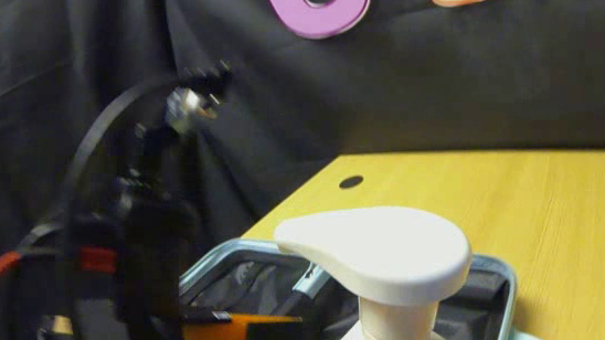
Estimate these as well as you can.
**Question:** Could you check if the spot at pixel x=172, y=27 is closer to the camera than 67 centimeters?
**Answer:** No.

